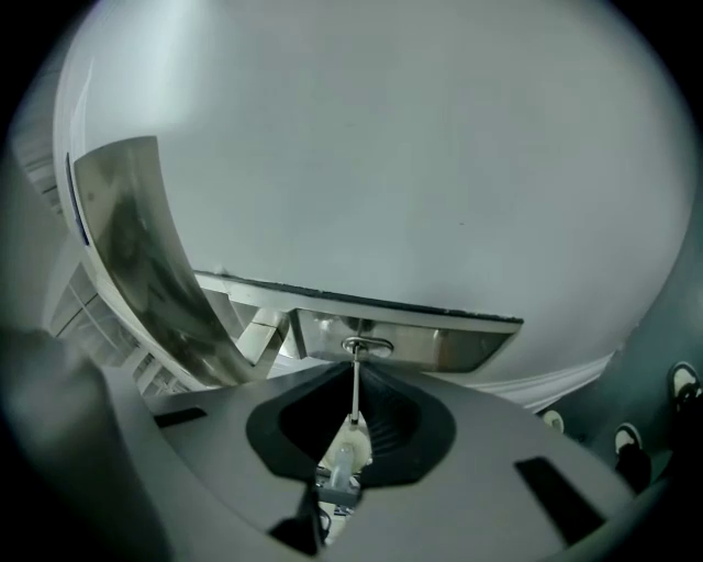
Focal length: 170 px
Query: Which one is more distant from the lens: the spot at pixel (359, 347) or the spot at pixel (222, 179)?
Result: the spot at pixel (359, 347)
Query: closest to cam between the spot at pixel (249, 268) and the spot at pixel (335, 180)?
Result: the spot at pixel (335, 180)
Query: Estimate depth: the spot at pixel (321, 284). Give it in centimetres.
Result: around 10.4 cm
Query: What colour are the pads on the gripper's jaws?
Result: The pads are black.
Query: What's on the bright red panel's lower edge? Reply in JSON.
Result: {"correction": "The large panel is white, not bright red", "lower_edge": "a dark strip and a shiny metal piece"}
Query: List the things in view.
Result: A large smooth panel, shiny metal pieces, a gripper with padded jaws, and people's shoes on the floor are in view.
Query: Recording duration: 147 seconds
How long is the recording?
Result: 147 seconds
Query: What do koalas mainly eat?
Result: Eucalyptus leaves
